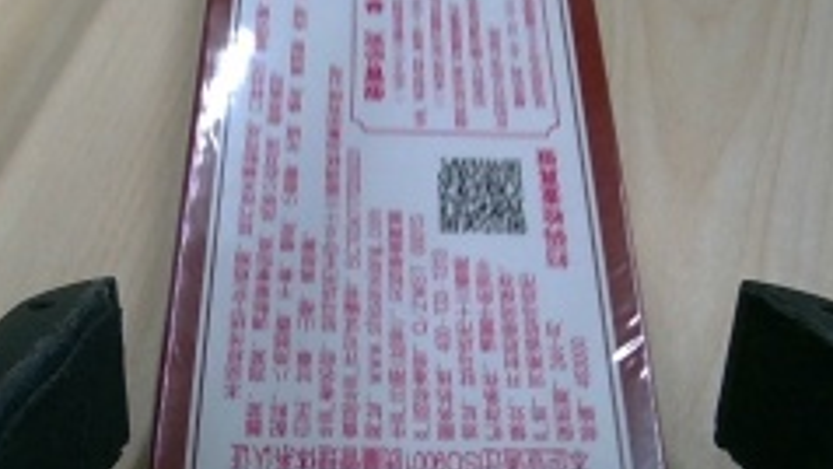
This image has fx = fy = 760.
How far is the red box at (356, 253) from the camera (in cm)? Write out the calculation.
True size ≈ 5.7 cm
Endpoints: (176, 253), (628, 253)
Size in pixels = 628 - 176 = 452 px
Depth = focal length * true size / size in pixels = 760 * 5.7 / 452 = 9.6 cm
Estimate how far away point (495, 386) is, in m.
0.088
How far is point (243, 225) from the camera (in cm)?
9.6
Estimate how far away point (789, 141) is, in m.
0.135
